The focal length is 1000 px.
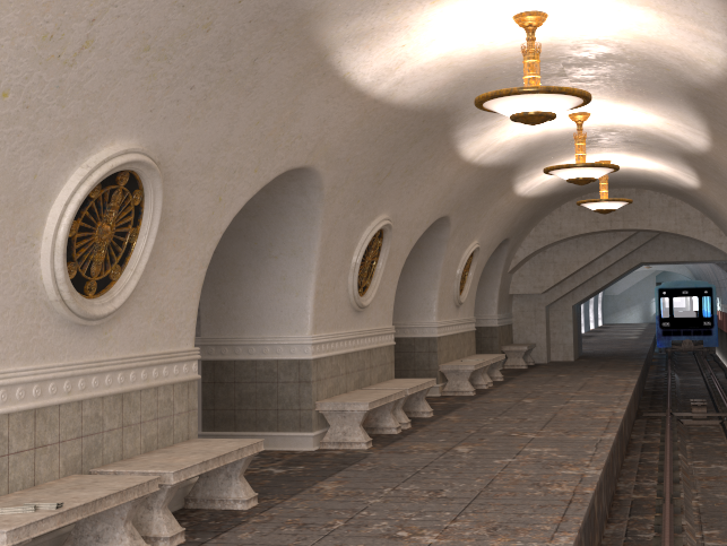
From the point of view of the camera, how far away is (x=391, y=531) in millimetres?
6953

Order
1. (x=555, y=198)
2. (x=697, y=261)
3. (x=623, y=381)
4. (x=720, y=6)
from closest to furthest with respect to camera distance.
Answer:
(x=720, y=6) → (x=623, y=381) → (x=555, y=198) → (x=697, y=261)

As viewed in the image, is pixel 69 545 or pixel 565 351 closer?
pixel 69 545

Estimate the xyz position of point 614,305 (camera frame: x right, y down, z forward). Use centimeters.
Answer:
(1492, 196, 5886)

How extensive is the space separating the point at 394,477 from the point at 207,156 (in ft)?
11.1

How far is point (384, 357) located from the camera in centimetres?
1367

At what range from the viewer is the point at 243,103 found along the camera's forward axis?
761 cm

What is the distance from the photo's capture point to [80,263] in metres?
6.63

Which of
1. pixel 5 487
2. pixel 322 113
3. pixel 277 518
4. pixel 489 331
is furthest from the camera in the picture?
pixel 489 331

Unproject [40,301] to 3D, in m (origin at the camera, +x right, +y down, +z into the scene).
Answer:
(-1.97, 0.17, 6.33)

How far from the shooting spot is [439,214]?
1474 centimetres

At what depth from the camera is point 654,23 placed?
26.6ft

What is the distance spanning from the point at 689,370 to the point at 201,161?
31.4 m

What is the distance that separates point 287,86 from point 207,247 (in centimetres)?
148

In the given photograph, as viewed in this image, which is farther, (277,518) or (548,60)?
(548,60)

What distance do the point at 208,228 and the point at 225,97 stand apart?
1.31 metres

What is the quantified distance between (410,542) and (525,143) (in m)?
8.85

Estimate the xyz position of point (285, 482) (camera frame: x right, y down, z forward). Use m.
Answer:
(-0.68, 1.84, 9.05)

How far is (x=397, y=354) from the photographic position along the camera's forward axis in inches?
664

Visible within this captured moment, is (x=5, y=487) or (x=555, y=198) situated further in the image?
(x=555, y=198)

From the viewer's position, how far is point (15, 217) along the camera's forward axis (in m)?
5.93

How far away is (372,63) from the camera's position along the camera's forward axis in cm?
861

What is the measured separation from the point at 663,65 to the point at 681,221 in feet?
42.6
